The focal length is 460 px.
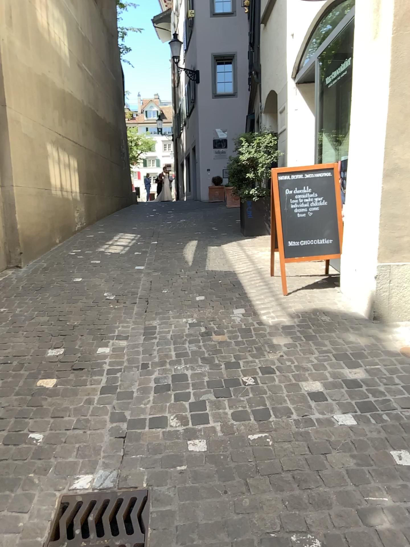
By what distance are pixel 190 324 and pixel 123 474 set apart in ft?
5.65

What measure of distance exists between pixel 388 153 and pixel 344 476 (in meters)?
2.39

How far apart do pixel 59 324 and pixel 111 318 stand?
0.41 meters

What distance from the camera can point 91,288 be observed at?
4684mm

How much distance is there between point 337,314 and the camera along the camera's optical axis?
12.2 feet

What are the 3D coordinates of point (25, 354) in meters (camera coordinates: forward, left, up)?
(3.19, 1.26, -0.58)

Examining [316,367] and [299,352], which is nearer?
[316,367]

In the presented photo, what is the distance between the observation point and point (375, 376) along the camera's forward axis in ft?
9.06

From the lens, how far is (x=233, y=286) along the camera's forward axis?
4652 millimetres

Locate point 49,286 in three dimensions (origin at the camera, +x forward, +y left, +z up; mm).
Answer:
(4715, 1617, -149)

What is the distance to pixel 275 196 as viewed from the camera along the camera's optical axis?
443 cm

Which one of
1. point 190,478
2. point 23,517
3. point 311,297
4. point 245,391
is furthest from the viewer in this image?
point 311,297

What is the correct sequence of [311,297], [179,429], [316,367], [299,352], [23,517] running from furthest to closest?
[311,297], [299,352], [316,367], [179,429], [23,517]

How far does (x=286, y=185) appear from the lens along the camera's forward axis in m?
4.86

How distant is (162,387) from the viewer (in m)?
2.75

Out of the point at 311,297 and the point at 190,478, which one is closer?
the point at 190,478

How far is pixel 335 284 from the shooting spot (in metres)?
4.52

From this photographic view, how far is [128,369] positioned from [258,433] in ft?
3.43

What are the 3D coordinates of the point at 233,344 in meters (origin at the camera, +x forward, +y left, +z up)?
(3.30, -0.19, -0.52)

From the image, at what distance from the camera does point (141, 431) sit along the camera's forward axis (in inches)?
92.0

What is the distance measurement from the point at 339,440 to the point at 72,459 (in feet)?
4.18

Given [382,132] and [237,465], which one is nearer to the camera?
[237,465]

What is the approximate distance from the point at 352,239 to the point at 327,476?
2.15 metres
